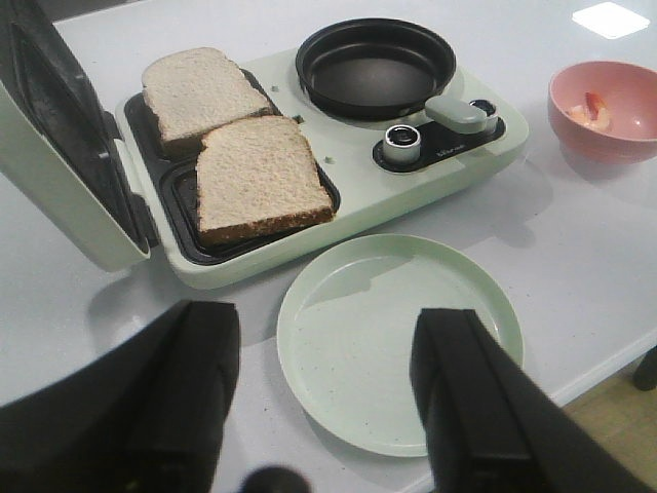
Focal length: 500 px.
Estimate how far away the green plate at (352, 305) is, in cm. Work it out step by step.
Physical size ≈ 18.3 cm
Opposite edges: (309, 414), (471, 261)
Apparent size = √((471 − 309)² + (414 − 261)²) = 223 px
Distance from the camera = focal length × physical size ÷ apparent size = 500 × 18.3 ÷ 223 = 41.0 cm
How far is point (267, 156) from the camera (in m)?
0.44
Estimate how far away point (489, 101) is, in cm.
50.2
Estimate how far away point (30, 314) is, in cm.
42.8
